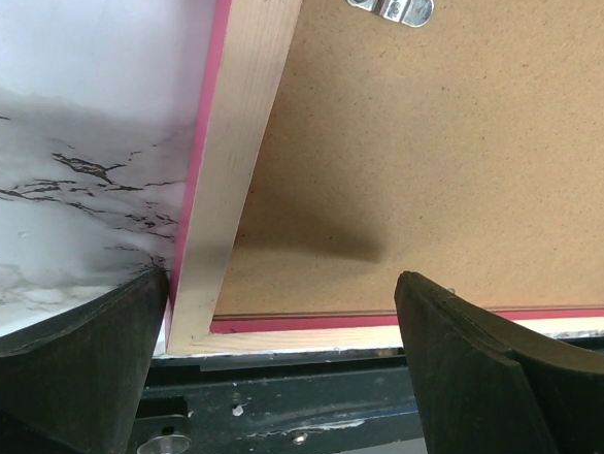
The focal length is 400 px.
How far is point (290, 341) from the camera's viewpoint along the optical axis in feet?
0.577

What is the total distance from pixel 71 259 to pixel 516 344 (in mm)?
133

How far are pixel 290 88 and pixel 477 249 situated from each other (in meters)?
0.117

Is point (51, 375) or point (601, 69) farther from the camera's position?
point (601, 69)

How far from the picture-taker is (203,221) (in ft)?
0.407

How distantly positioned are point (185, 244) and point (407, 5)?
9.4 centimetres

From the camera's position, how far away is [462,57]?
122 mm

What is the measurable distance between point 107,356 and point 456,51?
0.424 feet

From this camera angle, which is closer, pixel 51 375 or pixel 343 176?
pixel 51 375

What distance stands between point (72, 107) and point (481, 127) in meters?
0.128

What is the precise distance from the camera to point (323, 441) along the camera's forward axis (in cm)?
30.7

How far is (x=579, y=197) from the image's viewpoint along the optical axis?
178 mm

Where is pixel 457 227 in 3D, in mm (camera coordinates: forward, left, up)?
(168, -65, 0)

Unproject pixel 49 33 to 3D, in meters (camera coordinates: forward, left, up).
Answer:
(0.091, 0.057, 0.044)

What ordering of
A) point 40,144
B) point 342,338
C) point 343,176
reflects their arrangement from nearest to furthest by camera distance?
1. point 40,144
2. point 343,176
3. point 342,338

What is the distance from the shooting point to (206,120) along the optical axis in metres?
0.108

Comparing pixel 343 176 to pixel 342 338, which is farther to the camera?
pixel 342 338

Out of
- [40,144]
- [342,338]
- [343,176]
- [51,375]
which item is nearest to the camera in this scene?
[51,375]

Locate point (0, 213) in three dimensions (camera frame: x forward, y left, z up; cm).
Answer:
(11.7, 8.8, 0.4)

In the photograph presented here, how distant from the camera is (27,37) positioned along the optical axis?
0.091 meters

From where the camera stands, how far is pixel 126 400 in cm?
11.1

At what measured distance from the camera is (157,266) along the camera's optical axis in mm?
147
